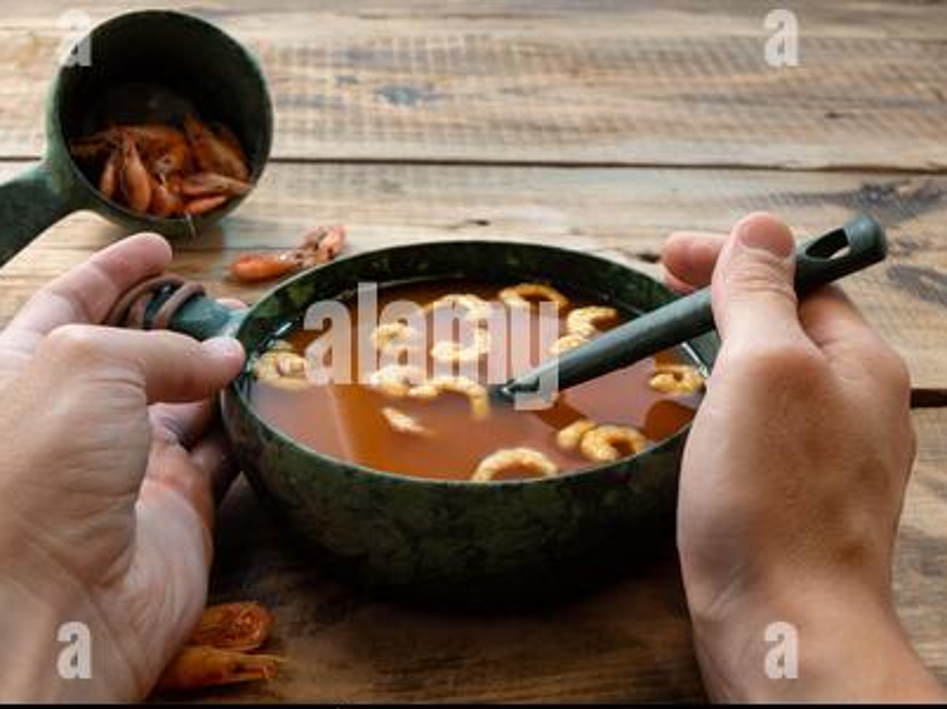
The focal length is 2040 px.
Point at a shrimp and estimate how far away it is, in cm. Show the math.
Location: (215, 667)
Opposite edges: (159, 677), (283, 660)
Size in the image = sqrt((283 - 159)**2 + (677 - 660)**2) = 125 px
Real size ~ 3.5 cm
Distance from the camera = focal length * real size / size in the image = 2040 * 3.5 / 125 = 57.1 cm
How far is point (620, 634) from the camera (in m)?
0.58
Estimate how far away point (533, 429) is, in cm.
61.2
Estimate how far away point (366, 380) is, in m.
0.63
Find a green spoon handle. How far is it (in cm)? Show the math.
Location: (698, 309)
Opposite edges: (505, 394), (882, 234)
Size in the image = sqrt((882 - 505)**2 + (394 - 234)**2) = 410 px
Real size ~ 11.9 cm
Distance from the camera = focal length * real size / size in the image = 2040 * 11.9 / 410 = 59.2 cm
